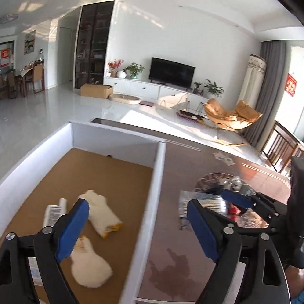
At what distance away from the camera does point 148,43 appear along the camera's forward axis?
2.32m

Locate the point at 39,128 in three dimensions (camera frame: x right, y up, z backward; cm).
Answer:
(-154.4, 36.7, -153.4)

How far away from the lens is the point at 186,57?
7.822 feet

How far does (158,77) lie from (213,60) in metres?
1.22

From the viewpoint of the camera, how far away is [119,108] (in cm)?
226.5

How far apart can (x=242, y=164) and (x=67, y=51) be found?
4737 millimetres

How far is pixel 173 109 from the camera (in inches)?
108.93

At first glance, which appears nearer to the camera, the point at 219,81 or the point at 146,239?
the point at 146,239

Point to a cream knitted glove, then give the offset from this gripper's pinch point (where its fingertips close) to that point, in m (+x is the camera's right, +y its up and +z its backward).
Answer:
(99, 214), offset (-0.091, -0.083, -0.132)

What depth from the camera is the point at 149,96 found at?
9.021ft

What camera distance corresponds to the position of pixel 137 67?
2568 mm

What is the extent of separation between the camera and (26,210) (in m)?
0.22

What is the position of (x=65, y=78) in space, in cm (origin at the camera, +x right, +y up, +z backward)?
(-250.9, 230.2, -335.4)

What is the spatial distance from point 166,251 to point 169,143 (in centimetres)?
42.8

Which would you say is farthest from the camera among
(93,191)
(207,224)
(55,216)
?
(93,191)

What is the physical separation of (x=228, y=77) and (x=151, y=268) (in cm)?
326.1

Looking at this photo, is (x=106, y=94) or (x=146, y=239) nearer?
(x=146, y=239)

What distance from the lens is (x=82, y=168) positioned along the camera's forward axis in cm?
37.7
